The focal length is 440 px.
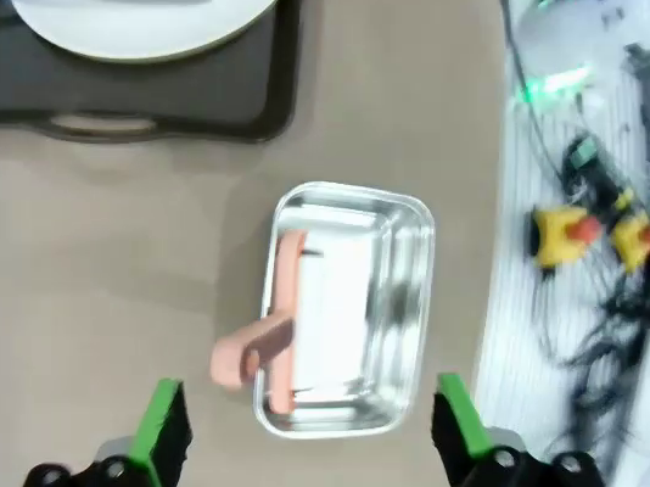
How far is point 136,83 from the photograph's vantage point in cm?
31.2

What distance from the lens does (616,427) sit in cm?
74.4

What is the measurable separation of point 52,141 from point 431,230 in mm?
305

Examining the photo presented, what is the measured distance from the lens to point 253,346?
0.698 feet

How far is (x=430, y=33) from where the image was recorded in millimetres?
395

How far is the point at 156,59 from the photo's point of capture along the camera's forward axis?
300 millimetres

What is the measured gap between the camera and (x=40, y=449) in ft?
0.95

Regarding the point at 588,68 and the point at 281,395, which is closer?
the point at 281,395

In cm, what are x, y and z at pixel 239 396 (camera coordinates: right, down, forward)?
(-7.1, 12.7, 34.9)

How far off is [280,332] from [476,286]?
0.24 meters

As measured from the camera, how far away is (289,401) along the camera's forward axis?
1.015ft

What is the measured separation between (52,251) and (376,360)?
11.34 inches

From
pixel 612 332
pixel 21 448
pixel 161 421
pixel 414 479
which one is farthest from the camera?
pixel 612 332

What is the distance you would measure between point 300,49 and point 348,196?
12.6 cm

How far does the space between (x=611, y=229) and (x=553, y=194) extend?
6.67 inches

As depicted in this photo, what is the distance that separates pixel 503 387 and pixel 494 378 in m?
0.03

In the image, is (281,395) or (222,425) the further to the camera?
(222,425)

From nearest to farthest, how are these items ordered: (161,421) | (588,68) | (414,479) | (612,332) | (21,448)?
(161,421), (21,448), (414,479), (588,68), (612,332)

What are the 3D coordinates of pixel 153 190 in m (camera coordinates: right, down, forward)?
(-0.132, -0.042, 0.323)

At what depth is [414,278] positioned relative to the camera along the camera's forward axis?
0.35m

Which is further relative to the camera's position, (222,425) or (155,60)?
(222,425)

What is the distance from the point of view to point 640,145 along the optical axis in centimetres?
74.8

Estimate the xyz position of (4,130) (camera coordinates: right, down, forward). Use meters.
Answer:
(-0.254, -0.094, 0.279)
